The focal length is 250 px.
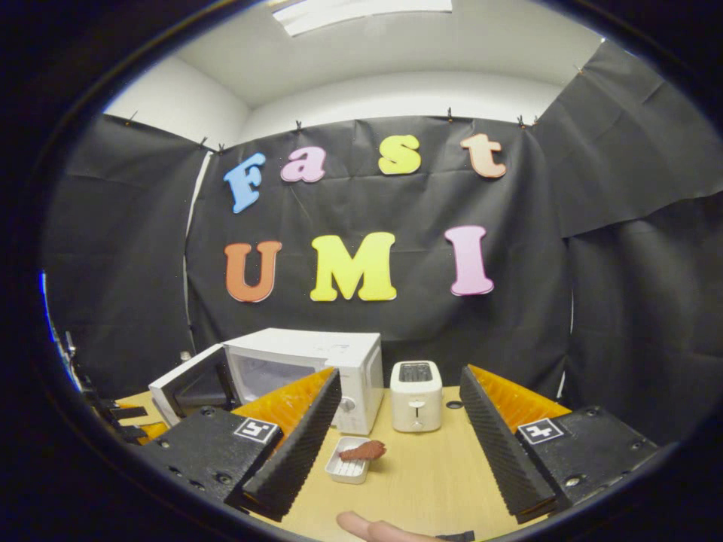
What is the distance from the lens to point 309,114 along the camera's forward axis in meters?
1.148

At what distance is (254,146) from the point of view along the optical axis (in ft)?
3.664

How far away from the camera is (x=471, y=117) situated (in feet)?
3.054

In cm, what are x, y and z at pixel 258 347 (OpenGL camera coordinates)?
(-27.7, -22.3, -57.3)

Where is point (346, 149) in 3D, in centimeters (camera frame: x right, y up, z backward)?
(-9.1, 65.1, -102.0)

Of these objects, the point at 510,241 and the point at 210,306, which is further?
the point at 210,306

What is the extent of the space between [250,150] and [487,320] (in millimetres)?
1540

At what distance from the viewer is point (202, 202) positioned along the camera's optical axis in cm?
111.4

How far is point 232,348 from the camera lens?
0.572 metres

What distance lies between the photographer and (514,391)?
0.092m

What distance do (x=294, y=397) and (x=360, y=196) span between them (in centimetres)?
98.6

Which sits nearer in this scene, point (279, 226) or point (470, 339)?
point (470, 339)

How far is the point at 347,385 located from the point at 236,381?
366mm

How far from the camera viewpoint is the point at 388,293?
3.055ft

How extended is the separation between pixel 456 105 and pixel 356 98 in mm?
584

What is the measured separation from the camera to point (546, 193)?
80.7cm

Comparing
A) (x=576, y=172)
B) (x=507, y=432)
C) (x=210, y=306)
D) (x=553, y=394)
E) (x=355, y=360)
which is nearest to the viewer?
(x=507, y=432)

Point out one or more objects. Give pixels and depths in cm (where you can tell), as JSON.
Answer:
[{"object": "worktop", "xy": [422, 482]}, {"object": "food", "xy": [362, 450], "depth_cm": 34.3}]
